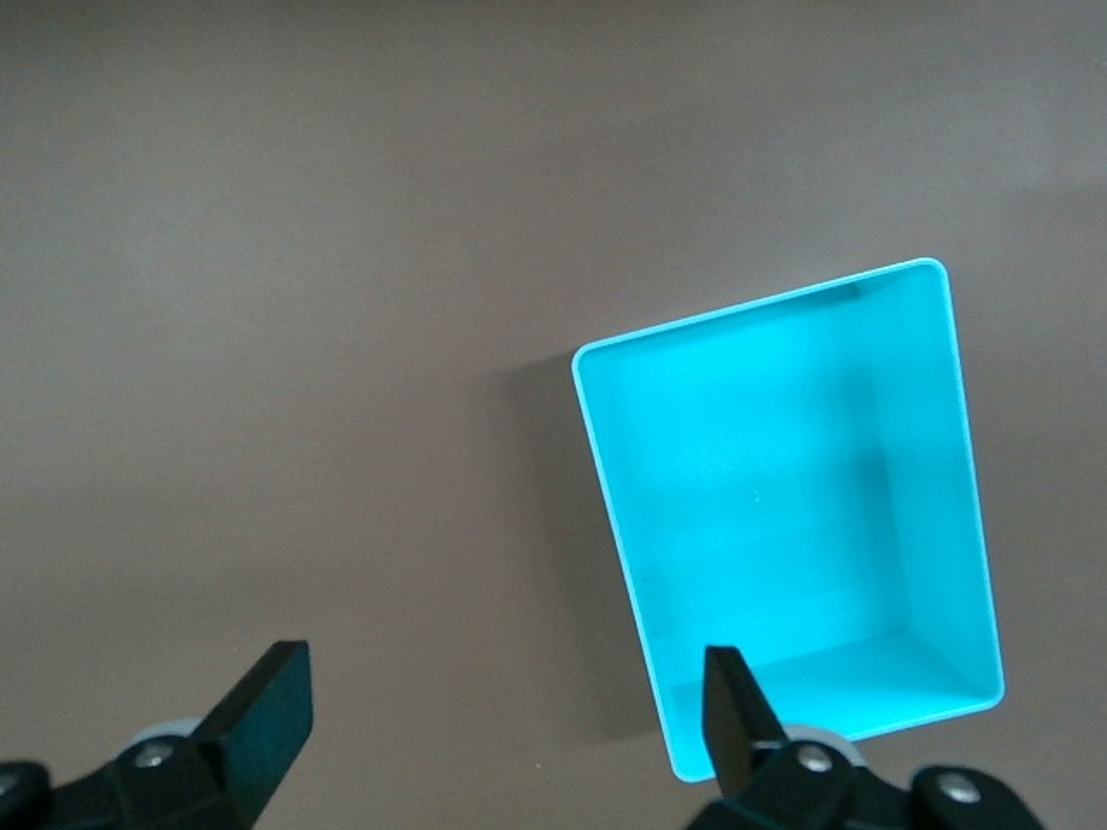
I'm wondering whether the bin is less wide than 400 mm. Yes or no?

yes

